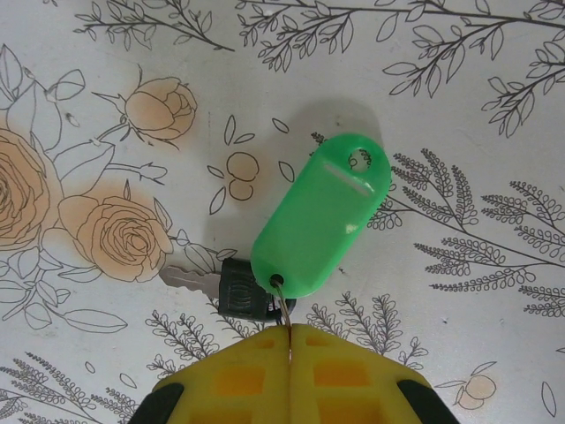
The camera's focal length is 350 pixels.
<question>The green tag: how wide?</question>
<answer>22 mm.</answer>
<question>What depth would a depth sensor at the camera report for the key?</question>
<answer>100 mm.</answer>
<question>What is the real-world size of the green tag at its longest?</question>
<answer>49 mm.</answer>
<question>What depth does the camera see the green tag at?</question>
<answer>91 mm.</answer>
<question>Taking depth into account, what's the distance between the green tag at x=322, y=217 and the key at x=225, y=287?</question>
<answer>35 mm.</answer>
